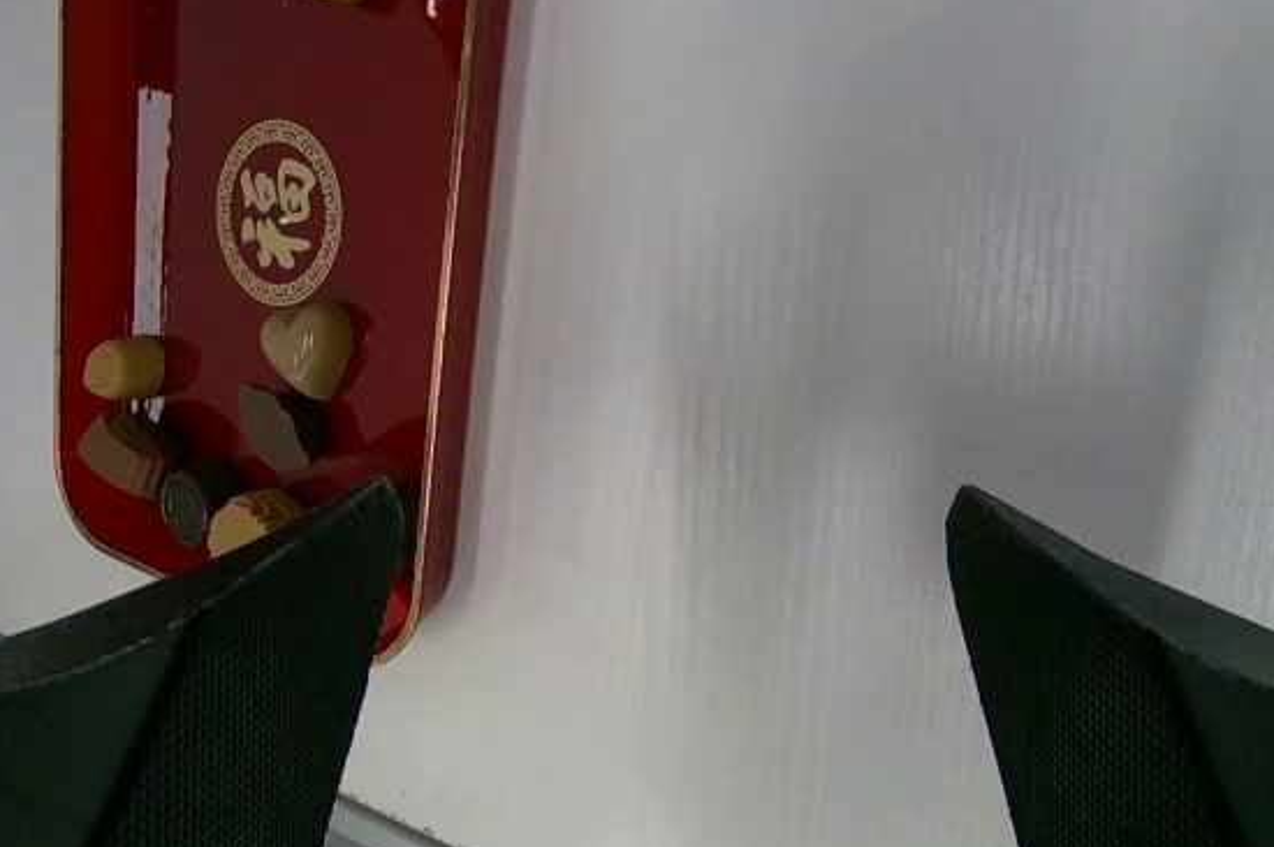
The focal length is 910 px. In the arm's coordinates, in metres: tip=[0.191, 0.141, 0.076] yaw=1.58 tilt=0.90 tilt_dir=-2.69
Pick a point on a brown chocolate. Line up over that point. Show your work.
Brown chocolate: at (123, 447)
Going straight down, the gripper lands at: (805, 456)
Error right in the image: about -0.220 m
Error up in the image: about -0.011 m
Image right, in the arm's axes = (cos(yaw), sin(yaw)) = (cos(1.58), sin(1.58)) = (-0.009, 1.000)
Image up, in the arm's axes = (-sin(yaw), cos(yaw)) = (-1.000, -0.009)
Move = error right * image right + error up * image up = -0.220 * (-0.009, 1.000) + (-0.011) * (-1.000, -0.009) = (0.013, -0.220) m
New position = tip + move = (0.191, 0.141) + (0.013, -0.220) = (0.204, -0.079) m
Length of the move = sqrt(0.013^2 + (-0.220)^2) = 0.220 m
Lined up before the move (within 0.02 m)? 0.220 >= 0.02, so no
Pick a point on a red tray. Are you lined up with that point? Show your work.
Red tray: at (207, 72)
Going straight down, the gripper lands at: (805, 456)
Error right in the image: about -0.195 m
Error up in the image: about 0.107 m
Image right, in the arm's axes = (cos(yaw), sin(yaw)) = (cos(1.58), sin(1.58)) = (-0.009, 1.000)
Image up, in the arm's axes = (-sin(yaw), cos(yaw)) = (-1.000, -0.009)
Move = error right * image right + error up * image up = -0.195 * (-0.009, 1.000) + 0.107 * (-1.000, -0.009) = (-0.105, -0.196) m
New position = tip + move = (0.191, 0.141) + (-0.105, -0.196) = (0.086, -0.055) m
Length of the move = sqrt((-0.105)^2 + (-0.196)^2) = 0.222 m
Lined up (within 0.02 m)? 0.222 >= 0.02, so no
